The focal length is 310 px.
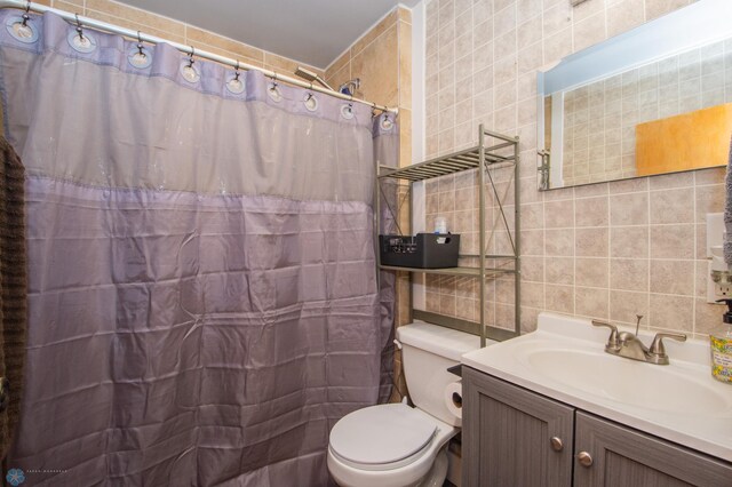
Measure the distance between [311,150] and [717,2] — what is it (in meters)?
1.33

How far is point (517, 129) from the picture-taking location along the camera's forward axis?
1237mm

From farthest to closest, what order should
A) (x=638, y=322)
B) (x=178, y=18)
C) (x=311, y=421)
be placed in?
(x=178, y=18) > (x=311, y=421) > (x=638, y=322)

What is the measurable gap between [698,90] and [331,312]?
143cm

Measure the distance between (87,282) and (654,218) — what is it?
1.77 m

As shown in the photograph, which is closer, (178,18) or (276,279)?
(276,279)

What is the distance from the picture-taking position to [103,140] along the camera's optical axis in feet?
3.42

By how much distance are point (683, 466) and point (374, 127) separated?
1.56 meters

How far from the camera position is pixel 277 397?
4.32 ft

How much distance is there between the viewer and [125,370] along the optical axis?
1.07m

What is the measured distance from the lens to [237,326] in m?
1.24

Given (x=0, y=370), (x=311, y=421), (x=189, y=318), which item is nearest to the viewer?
(x=0, y=370)

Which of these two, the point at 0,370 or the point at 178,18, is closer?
the point at 0,370

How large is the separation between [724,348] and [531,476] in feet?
1.82

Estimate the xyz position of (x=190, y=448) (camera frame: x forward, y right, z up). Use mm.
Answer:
(1179, -666, -779)

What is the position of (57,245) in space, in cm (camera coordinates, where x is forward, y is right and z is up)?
(97, -96, -1)

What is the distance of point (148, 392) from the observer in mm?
1082

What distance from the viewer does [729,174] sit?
68 cm

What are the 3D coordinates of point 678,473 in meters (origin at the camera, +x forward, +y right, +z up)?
(0.55, 0.56, -0.41)

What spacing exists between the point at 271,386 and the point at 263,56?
1.99 metres

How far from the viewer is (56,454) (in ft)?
3.15

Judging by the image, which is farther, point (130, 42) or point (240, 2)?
point (240, 2)

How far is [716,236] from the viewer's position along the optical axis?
2.65 feet
